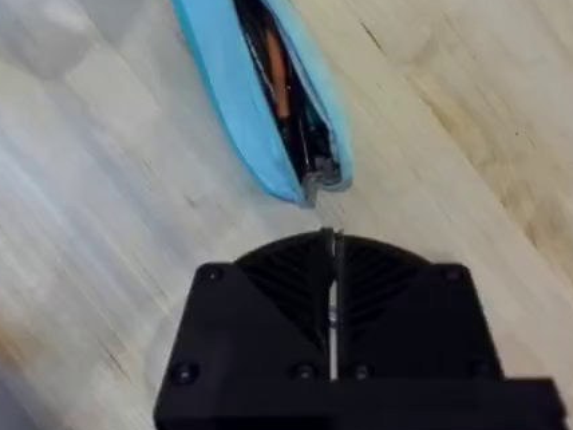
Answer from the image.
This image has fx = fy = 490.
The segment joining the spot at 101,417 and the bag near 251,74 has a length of 11.5 inches.
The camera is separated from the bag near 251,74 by 13.0 inches.
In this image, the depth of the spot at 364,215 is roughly 16.3 inches.
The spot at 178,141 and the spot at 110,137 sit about 2.1 inches from each other.
